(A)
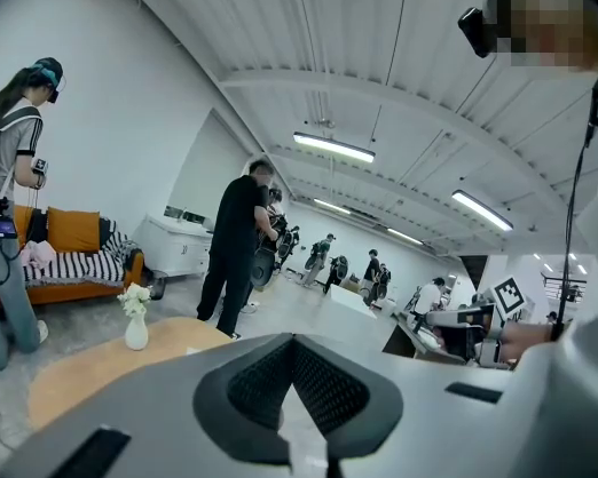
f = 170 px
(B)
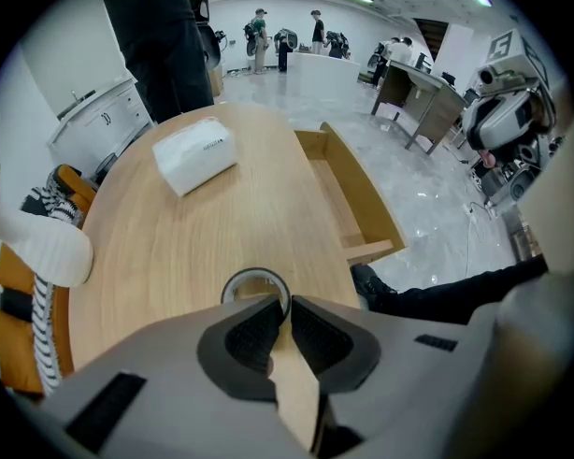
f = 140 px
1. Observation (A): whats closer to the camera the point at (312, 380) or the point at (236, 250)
point at (312, 380)
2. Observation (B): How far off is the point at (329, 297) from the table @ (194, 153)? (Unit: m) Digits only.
0.21
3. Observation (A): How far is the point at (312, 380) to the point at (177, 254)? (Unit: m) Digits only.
2.30
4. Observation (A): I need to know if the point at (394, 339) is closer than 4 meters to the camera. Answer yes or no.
yes
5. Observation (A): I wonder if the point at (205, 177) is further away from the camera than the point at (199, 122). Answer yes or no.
yes
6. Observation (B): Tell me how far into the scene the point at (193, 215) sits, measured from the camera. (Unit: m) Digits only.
0.15
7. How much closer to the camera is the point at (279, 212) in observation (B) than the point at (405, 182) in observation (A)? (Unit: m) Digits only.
2.76
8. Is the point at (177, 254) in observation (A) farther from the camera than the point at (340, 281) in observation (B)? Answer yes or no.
yes
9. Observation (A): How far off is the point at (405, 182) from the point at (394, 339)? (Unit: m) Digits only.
2.69
